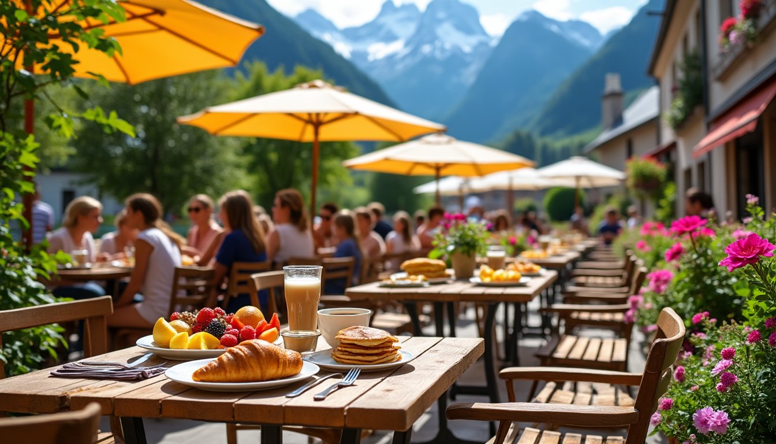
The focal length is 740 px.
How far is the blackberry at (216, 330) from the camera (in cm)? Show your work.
Endpoints: (208, 323), (225, 332)
True span ≈ 5.5 cm
Apparent span = √((225 − 208)² + (332 − 323)²) = 19 px
Distance from the camera = focal length × true span / apparent span = 740 × 5.5 / 19 = 214.2 cm
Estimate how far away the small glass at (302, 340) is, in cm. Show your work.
Endpoints: (280, 335), (320, 335)
True span ≈ 11.4 cm
Apparent span = 320 − 280 = 40 px
Distance from the camera = focal length × true span / apparent span = 740 × 11.4 / 40 = 210.9 cm
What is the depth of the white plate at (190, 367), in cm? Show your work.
Endpoints: (164, 372), (318, 372)
True span ≈ 36.0 cm
Apparent span = 318 − 164 = 154 px
Distance from the camera = focal length × true span / apparent span = 740 × 36.0 / 154 = 173.0 cm
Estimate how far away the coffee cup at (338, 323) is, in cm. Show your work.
Endpoints: (318, 323), (369, 323)
True span ≈ 15.6 cm
Apparent span = 369 − 318 = 51 px
Distance from the camera = focal length × true span / apparent span = 740 × 15.6 / 51 = 226.4 cm
